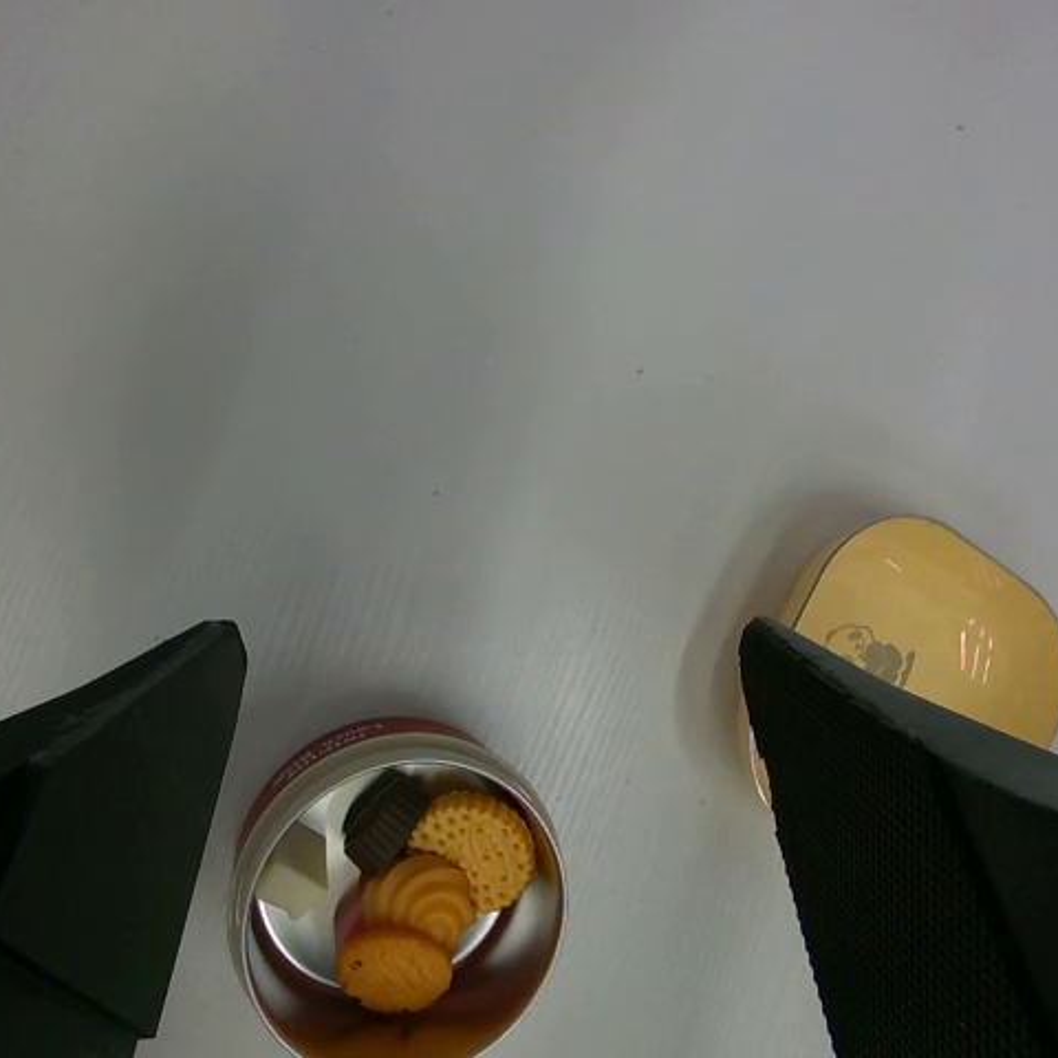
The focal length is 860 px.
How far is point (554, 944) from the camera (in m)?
0.300
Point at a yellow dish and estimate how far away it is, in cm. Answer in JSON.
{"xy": [904, 600], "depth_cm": 38.5}
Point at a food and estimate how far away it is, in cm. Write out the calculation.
Pixel: (470, 827)
Opposite edges: (434, 803), (526, 888)
Size in pixels = √((526 − 434)² + (888 − 803)²) = 125 px
Actual size ≈ 4.6 cm
Depth = focal length × actual size ÷ size in pixels = 860 × 4.6 ÷ 125 = 31.6 cm
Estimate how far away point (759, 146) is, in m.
0.370
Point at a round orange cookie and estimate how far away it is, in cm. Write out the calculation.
Pixel: (395, 970)
Opposite edges: (338, 969), (450, 969)
Size in pixels = 450 − 338 = 112 px
Actual size ≈ 3.9 cm
Depth = focal length × actual size ÷ size in pixels = 860 × 3.9 ÷ 112 = 29.9 cm
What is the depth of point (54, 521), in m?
0.301
